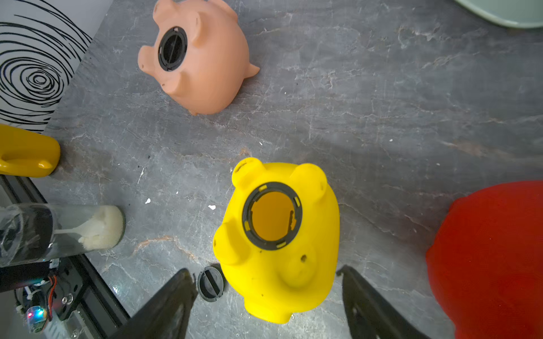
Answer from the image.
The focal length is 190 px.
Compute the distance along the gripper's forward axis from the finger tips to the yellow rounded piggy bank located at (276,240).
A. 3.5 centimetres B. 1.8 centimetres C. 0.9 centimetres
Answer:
A.
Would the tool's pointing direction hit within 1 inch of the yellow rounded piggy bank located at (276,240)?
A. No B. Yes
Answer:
B.
